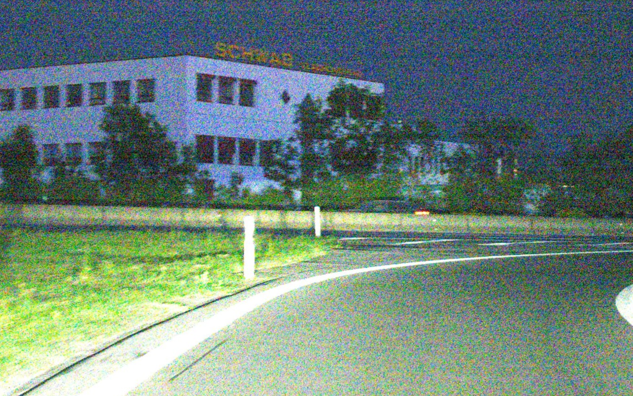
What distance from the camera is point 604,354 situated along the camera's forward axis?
16.2 meters

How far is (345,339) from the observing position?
55.4ft

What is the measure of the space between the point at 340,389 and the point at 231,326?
528cm

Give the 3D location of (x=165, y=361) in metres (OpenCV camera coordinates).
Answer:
(-1.30, 1.41, 13.94)

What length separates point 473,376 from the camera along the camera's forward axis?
542 inches

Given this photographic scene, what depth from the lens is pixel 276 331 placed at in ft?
56.8

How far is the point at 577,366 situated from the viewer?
1495 centimetres

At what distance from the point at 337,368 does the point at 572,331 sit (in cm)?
574

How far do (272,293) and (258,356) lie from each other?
8246 mm

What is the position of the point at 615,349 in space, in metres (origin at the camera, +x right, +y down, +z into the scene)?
(3.16, 1.58, 16.95)

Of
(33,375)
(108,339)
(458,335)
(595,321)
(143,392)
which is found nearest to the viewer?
(143,392)

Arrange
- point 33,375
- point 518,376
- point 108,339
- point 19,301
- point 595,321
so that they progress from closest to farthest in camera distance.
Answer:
point 33,375 < point 518,376 < point 108,339 < point 19,301 < point 595,321

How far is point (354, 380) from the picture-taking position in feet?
42.7

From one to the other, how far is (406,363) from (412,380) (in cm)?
154

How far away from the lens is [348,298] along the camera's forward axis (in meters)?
22.8

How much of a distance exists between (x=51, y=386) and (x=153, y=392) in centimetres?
99

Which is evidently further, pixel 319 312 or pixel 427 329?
pixel 319 312

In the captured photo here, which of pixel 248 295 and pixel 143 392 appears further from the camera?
pixel 248 295

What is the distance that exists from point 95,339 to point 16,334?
801mm

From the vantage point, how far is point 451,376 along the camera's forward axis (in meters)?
13.9

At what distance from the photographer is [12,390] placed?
39.9 feet

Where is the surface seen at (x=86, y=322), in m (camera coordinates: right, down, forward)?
(-2.46, 1.32, 17.17)

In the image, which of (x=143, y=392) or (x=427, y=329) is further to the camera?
(x=427, y=329)
